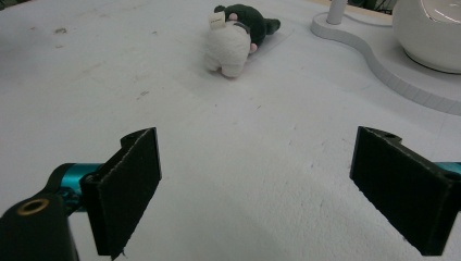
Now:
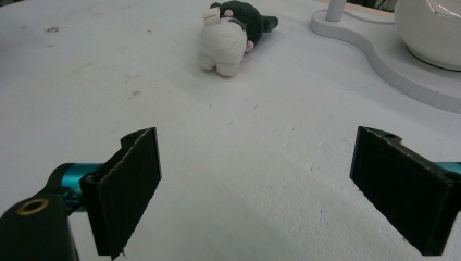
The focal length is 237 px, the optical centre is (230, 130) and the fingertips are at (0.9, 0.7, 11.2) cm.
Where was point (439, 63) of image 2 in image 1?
[434, 66]
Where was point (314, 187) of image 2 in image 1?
[315, 183]
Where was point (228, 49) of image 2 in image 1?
[233, 52]
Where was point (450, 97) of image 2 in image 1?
[444, 98]
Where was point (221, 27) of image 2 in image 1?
[226, 31]
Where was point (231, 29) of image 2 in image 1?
[235, 33]
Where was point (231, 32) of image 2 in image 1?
[236, 36]
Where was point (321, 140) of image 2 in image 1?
[321, 139]
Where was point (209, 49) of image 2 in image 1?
[214, 51]
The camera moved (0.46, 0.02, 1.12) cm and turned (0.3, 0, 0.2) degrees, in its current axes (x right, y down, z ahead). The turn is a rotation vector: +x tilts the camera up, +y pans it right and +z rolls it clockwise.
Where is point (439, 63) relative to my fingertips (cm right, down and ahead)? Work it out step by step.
In image 1: (434, 66)
Lens distortion: small
Corrected for the turn = (434, 66) rotated by (-0.3, 0, -0.2) degrees = (433, 67)
Disparity in x = 433 - 439 = -6 px, too small to triangulate
Estimated depth ≈ 23.4 cm
Right of the camera ≈ 20.9 cm
Down from the camera ≈ -6.6 cm
Offset = (right, down, depth) - fingertips = (20.9, -6.6, 23.4) - (0.9, 0.7, 11.2) = (20.0, -7.3, 12.2) cm
Would the fingertips close on that exact spot? no
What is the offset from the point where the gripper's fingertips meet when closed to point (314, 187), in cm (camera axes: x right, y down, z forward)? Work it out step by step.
In image 1: (315, 183)
Lens distortion: small
Corrected for the turn = (315, 183) rotated by (-0.3, 0, -0.2) degrees = (315, 184)
Disparity in y = 184 - 187 = -3 px, too small to triangulate
Estimated depth ≈ 16.7 cm
Right of the camera = (x - centre x) · depth / focal length = (314 - 230) · 16.7 / 237 = 5.9 cm
Down from the camera = (y - centre y) · depth / focal length = (187 - 130) · 16.7 / 237 = 4.0 cm
Offset = (right, down, depth) - fingertips = (5.9, 4.0, 16.7) - (0.9, 0.7, 11.2) = (5.0, 3.3, 5.5) cm
Would the fingertips close on that exact spot? no
